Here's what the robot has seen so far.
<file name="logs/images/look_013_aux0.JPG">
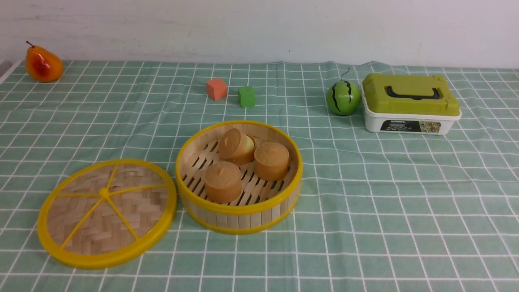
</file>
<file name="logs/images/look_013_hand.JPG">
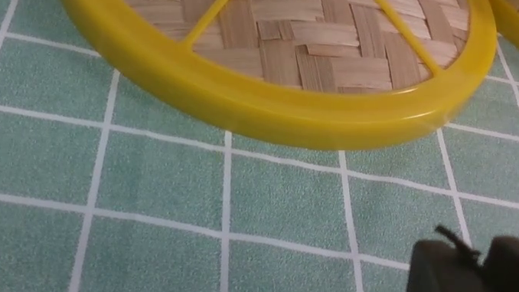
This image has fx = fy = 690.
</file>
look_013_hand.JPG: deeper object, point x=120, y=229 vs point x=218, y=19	point x=218, y=19
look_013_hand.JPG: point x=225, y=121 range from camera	265 millimetres
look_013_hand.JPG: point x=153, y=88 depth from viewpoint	265 millimetres
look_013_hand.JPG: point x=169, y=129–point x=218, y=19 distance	50 millimetres
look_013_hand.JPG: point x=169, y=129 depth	260 millimetres
